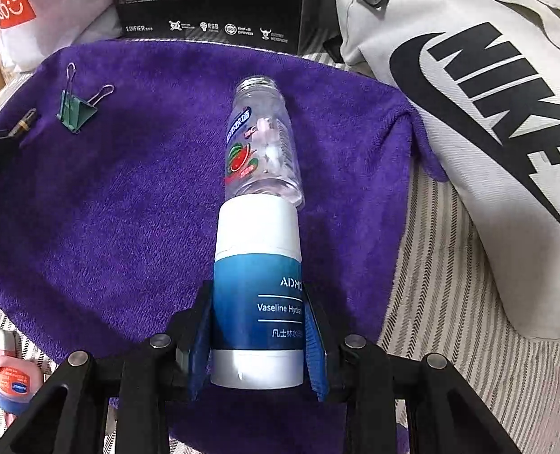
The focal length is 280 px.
Operator: How much larger is the depth of the spot at pixel (x=260, y=74) than that of the spot at pixel (x=451, y=72)? No need to be exact. Tell me briefly.
Robot: The spot at pixel (x=260, y=74) sits 56 millimeters further back.
Operator: Give me the range from the camera to the spot at pixel (x=119, y=116). No need to be exact. Tell me briefly.
Robot: Somewhere near 172 millimeters.
Operator: which is deeper the spot at pixel (x=312, y=102) or the spot at pixel (x=388, y=350)
Tell me briefly.
Robot: The spot at pixel (x=312, y=102) lies farther out.
Operator: Give the depth of the spot at pixel (x=188, y=45) relative to the camera. No need to be exact. Tell me briefly.
Robot: The depth is 162 millimeters.
Operator: Give the depth of the spot at pixel (x=158, y=320) relative to the camera. No need to be exact. Tell me briefly.
Robot: Maybe 120 millimeters.
